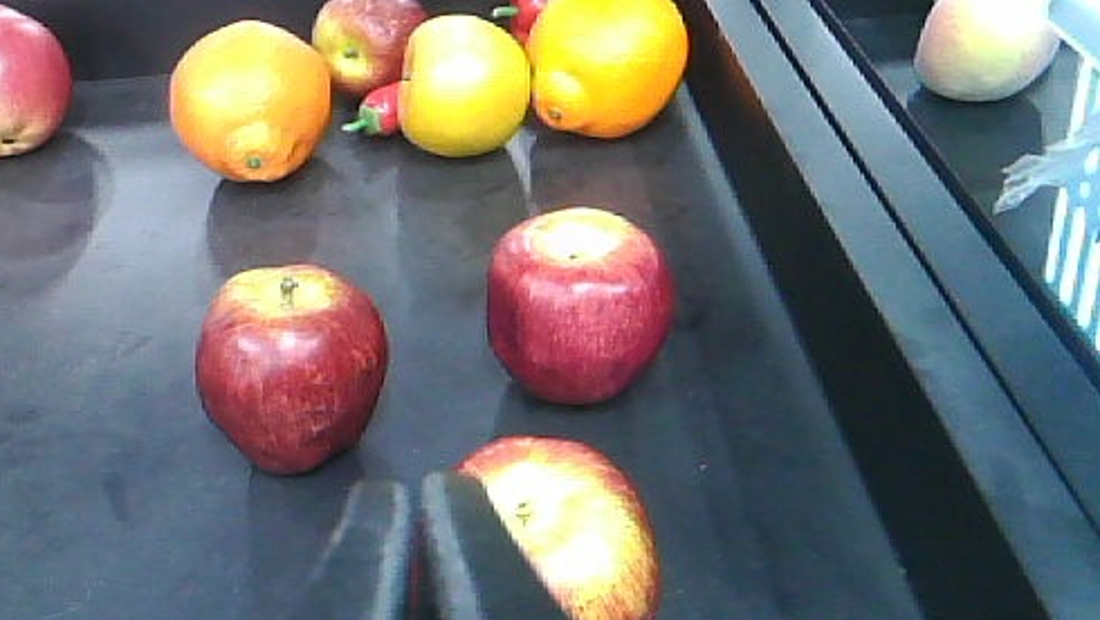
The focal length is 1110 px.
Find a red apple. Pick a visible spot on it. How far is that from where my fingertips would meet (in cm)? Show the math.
Where the fingertips would meet: pixel (414, 553), depth ≈ 12.0 cm
Red apple: pixel (292, 351), depth ≈ 41.5 cm
Forward = object depth - fingertip depth = 41.5 - 12.0 = 29.5 cm
Right of the fingertips ≈ -4.5 cm
Down from the fingertips ≈ -0.2 cm
Straight-line distance = sqrt(forward^2 + right^2 + down^2) = sqrt(29.5^2 + (-4.5)^2 + (-0.2)^2) = 29.8 cm
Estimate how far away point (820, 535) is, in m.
0.407
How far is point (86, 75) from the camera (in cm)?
83.2
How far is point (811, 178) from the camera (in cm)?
48.5
